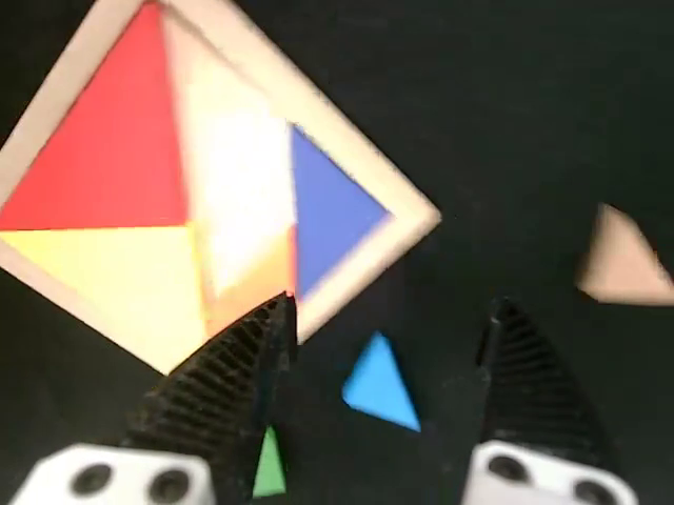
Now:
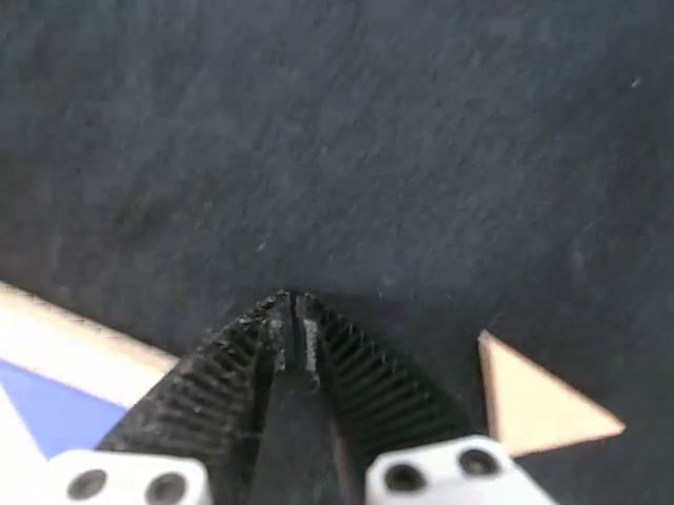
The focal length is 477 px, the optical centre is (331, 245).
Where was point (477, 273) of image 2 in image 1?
[608, 160]
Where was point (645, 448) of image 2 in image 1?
out of view
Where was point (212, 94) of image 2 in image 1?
out of view
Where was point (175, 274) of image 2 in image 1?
[401, 104]
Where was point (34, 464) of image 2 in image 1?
[265, 218]
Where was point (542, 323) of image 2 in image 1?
[638, 210]
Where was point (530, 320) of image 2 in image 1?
[631, 206]
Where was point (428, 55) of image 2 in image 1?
out of view
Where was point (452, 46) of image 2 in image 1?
out of view
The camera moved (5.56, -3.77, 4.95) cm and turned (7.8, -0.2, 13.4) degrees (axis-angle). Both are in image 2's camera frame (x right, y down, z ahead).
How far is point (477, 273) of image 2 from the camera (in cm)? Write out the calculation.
Same point in image 1: (608, 160)
Lens distortion: small
With the camera's turn undone = (608, 160) rotated by (-7.8, 0.2, -13.4) degrees = (584, 165)
Disparity in y = 165 - 273 = -108 px
Pixels from centre = 165 - 245 = -80 px
Depth = (focal length × move down - pixels from centre × move ahead) / disparity = (477 × (-3.77) - (-80) × 4.95) / (-108) = (-1798.29 - (-396)) / (-108) = -1402.29 / (-108) = 13.0 cm
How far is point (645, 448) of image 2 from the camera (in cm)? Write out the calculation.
Same point in image 1: out of view, so can't triangulate
Depth by eye ≈ 15.3 cm
